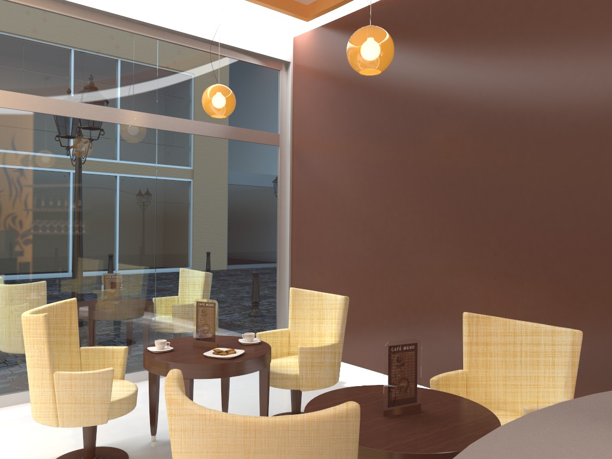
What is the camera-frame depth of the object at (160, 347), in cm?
359.6
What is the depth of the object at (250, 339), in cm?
386.9
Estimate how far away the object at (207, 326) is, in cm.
372.9
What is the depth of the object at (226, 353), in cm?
349.4
